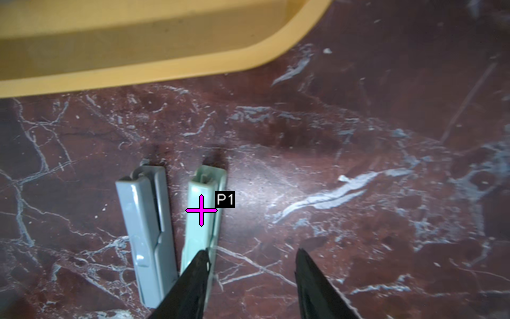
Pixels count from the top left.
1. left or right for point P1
left
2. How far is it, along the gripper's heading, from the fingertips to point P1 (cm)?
4.7 cm
